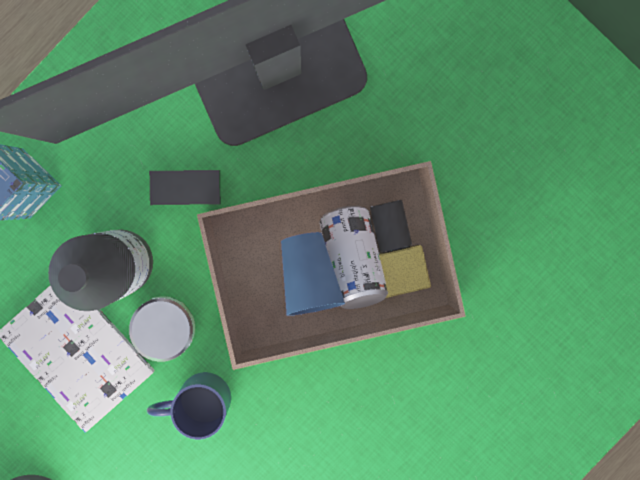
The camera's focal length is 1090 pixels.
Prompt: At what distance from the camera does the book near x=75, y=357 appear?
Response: 1.47 meters

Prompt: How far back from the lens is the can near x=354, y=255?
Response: 1.39 meters

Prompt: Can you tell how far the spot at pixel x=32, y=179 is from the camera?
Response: 1.34 meters

